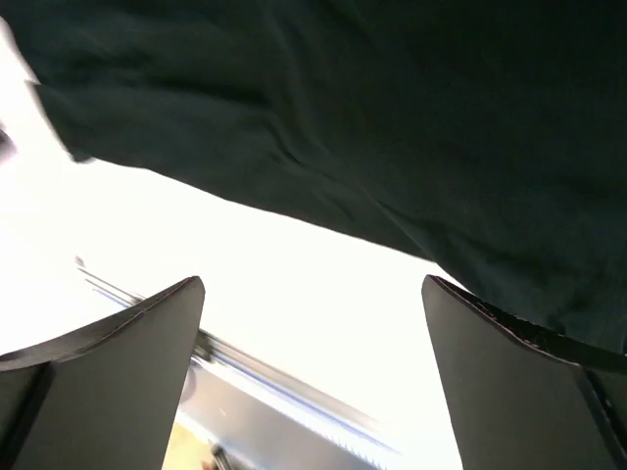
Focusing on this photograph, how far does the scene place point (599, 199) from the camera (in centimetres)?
18.7

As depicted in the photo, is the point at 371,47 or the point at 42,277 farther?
the point at 42,277

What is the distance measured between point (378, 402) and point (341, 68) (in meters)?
0.37

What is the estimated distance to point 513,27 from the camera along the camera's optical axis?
0.17 m

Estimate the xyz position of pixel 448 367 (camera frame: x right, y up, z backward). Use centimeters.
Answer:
(4.3, -4.1, -12.3)

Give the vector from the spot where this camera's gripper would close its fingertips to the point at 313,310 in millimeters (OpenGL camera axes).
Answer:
(0, -60, -272)

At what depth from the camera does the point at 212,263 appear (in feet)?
1.59

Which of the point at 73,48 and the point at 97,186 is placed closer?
the point at 73,48

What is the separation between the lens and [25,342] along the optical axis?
2.542 ft

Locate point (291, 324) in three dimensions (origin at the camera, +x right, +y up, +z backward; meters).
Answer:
(-0.028, -0.102, -0.462)

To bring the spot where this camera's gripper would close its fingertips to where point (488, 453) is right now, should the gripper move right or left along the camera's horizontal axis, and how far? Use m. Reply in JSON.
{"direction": "right", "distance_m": 0.045}

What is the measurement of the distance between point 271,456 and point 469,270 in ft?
2.34

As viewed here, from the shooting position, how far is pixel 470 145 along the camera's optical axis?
0.21m

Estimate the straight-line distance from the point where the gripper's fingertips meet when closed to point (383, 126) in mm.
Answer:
121

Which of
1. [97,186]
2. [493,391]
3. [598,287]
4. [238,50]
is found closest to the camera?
[493,391]

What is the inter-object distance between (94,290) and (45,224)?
0.17 metres

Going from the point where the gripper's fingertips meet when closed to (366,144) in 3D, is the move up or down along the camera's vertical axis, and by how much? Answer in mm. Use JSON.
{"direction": "up", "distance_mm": 76}

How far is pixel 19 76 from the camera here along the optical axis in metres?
0.50

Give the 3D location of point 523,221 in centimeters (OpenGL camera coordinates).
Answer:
(11.6, 1.0, -21.1)

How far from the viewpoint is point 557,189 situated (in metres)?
0.20

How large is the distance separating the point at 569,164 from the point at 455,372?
0.444 feet

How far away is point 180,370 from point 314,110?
0.19 meters

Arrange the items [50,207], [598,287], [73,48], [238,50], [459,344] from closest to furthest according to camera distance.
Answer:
[459,344] → [598,287] → [238,50] → [73,48] → [50,207]

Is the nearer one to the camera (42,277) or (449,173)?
(449,173)

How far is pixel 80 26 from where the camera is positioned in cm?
32.7

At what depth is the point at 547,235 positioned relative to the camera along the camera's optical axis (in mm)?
206

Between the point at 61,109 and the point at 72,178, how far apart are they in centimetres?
17.9
